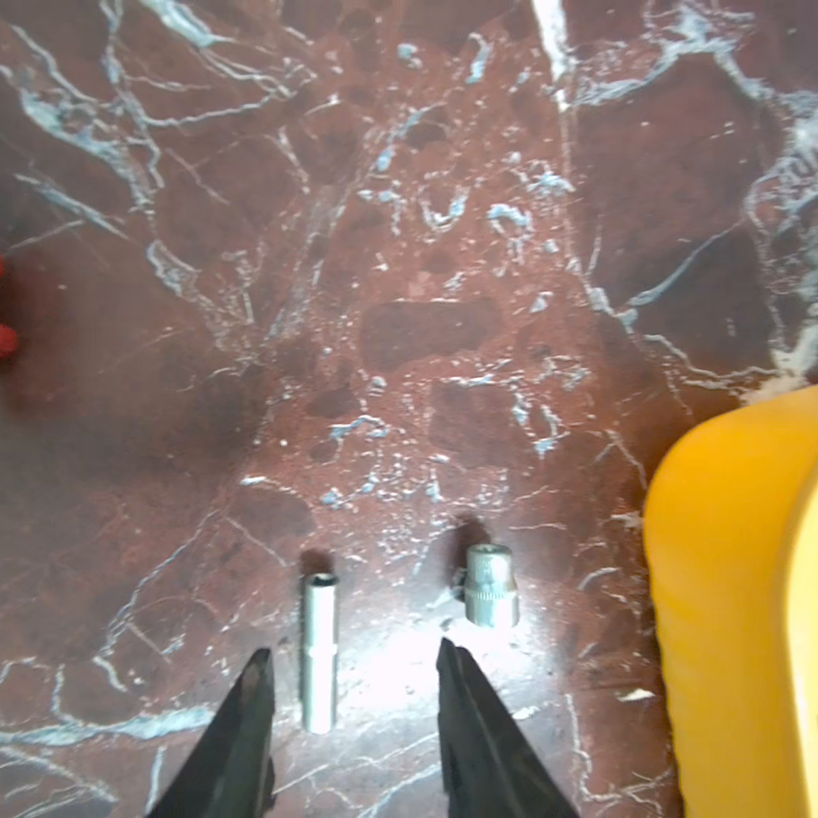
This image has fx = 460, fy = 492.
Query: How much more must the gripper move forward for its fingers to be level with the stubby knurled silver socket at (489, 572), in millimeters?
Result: Approximately 55 mm.
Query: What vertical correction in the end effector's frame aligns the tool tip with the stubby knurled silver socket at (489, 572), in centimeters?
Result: Move the gripper 3.1 cm down.
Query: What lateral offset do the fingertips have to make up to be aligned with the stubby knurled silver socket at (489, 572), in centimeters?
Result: I'd say 4.5 cm right.
